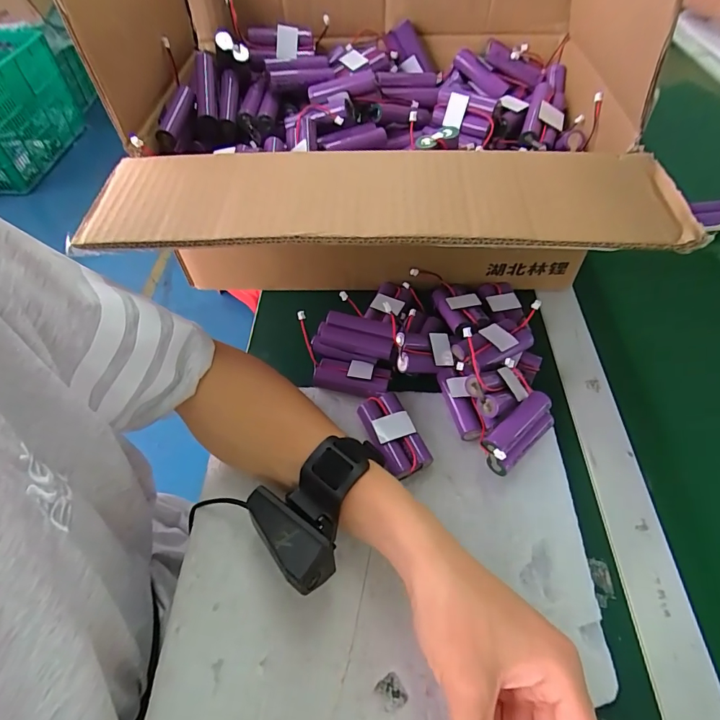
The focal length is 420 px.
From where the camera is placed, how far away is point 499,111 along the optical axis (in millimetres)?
430

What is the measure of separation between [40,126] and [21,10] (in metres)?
0.46

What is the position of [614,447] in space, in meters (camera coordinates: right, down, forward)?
(0.214, 0.074, 0.354)

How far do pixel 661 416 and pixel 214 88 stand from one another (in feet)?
1.96

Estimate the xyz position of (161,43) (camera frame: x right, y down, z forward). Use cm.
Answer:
(-18.0, -28.8, 38.3)

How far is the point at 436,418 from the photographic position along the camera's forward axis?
14.09 inches

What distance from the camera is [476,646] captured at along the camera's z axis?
20.2cm

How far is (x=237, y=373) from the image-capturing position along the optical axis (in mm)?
311

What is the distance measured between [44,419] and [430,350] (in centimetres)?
27.7

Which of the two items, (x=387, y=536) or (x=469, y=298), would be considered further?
(x=469, y=298)

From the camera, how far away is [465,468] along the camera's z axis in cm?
33.1

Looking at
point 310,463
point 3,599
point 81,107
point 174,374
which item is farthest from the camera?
point 81,107

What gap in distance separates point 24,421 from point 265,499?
0.14 m

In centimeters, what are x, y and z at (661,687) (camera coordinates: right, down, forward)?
(18.7, 20.3, 26.1)

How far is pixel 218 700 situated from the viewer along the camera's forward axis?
0.25 m

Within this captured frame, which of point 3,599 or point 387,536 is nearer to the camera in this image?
point 3,599

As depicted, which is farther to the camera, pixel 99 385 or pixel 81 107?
pixel 81 107

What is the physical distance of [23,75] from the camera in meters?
1.75

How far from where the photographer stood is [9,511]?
182 millimetres

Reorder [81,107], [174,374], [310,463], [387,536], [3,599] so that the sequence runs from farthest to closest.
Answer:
[81,107] > [174,374] > [310,463] > [387,536] > [3,599]

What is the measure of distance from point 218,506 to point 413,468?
0.486 ft

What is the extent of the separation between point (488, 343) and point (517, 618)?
0.713 feet

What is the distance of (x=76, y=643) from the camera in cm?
20.4
